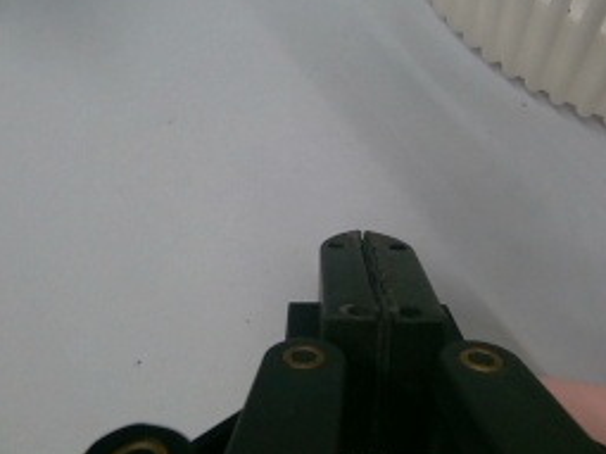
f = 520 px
range to the spot at pixel <310, 215> (cm) = 13.8
estimated 3D distance, the spot at pixel <39, 153> to the spot at pixel <200, 24> (cm) = 6.6
the spot at pixel <317, 400> depth estimate (cm) = 6.2
measured depth of the spot at pixel <153, 115> (cm) = 16.0
farther-by the spot at pixel <103, 32> vs the spot at pixel <524, 129> (cm) = 3.9
camera-to-spot at pixel <200, 24> distance (cm) = 17.2
the spot at pixel <39, 153> distance from viewpoint (cm) = 16.1
